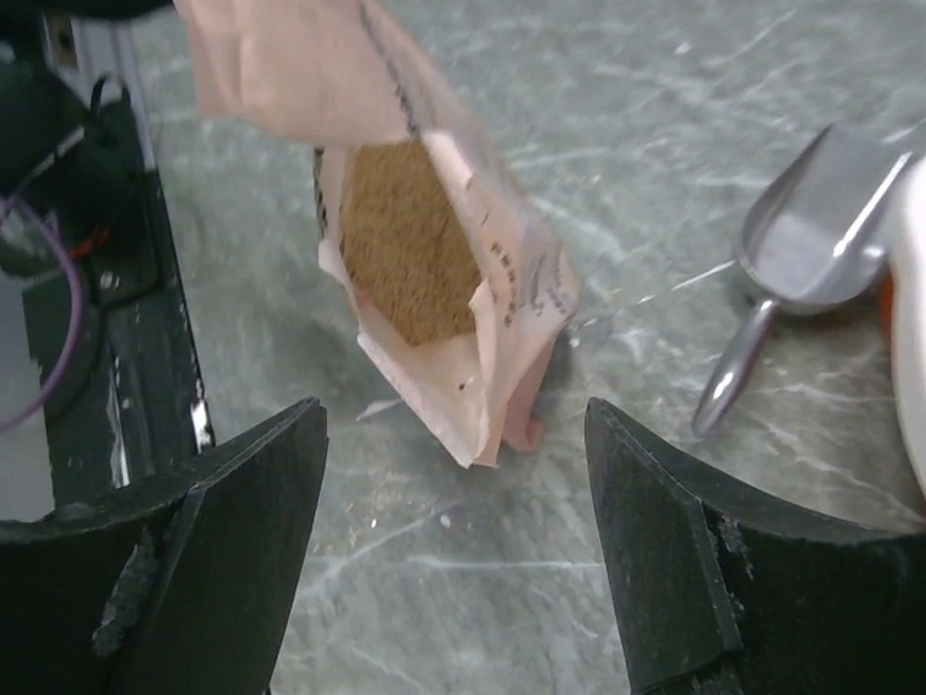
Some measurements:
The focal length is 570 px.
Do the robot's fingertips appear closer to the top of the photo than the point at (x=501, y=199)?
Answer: No.
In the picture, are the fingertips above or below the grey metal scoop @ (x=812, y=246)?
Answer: Below.
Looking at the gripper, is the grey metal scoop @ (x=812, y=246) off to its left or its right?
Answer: Right.
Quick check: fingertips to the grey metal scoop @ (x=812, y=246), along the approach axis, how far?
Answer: ~21.3 cm.
